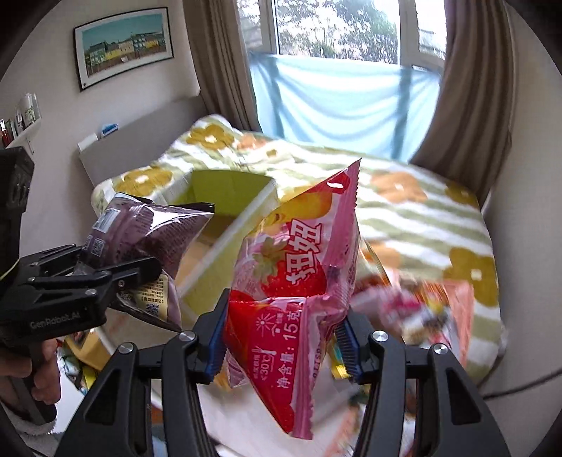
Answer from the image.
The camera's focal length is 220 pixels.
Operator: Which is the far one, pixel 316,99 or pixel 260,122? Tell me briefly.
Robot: Between pixel 316,99 and pixel 260,122, the more distant from the lens is pixel 260,122.
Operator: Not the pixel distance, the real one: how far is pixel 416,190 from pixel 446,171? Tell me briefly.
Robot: The real-world distance between pixel 416,190 and pixel 446,171 is approximately 41.4 centimeters.
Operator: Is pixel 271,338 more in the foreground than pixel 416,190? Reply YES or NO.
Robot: YES.
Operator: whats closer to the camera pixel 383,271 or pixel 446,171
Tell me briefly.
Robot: The nearer to the camera, of pixel 383,271 and pixel 446,171, is pixel 383,271.
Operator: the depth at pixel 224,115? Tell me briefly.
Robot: In this image, the depth of pixel 224,115 is roughly 147.9 centimeters.
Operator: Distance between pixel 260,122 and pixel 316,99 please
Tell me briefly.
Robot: Going straight from pixel 260,122 to pixel 316,99 covers 53.5 centimeters.
